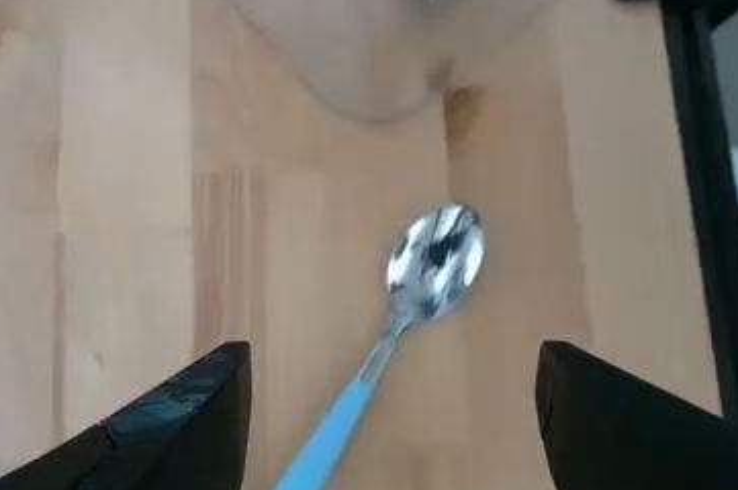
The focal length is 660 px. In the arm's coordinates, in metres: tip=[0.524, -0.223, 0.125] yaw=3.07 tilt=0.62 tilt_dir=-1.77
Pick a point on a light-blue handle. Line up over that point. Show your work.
Light-blue handle: at (311, 466)
Spot straight below the gripper: (330, 411)
Gap right in the image ≈ -0.007 m
Gap up in the image ≈ -0.018 m
Image right, in the arm's axes = (cos(yaw), sin(yaw)) = (cos(3.07), sin(3.07)) = (-0.997, 0.072)
Image up, in the arm's axes = (-sin(yaw), cos(yaw)) = (-0.072, -0.997)
Move = gap right × image right + gap up × image up = -0.007 × (-0.997, 0.072) + (-0.018) × (-0.072, -0.997) = (0.008, 0.017) m
Goal = tip + move = (0.524, -0.223) + (0.008, 0.017) = (0.532, -0.206) m
Distance to move = √(0.008² + 0.017²) = 0.019 m
Lined up already (within 0.02 m)? 0.019 < 0.02, so yes
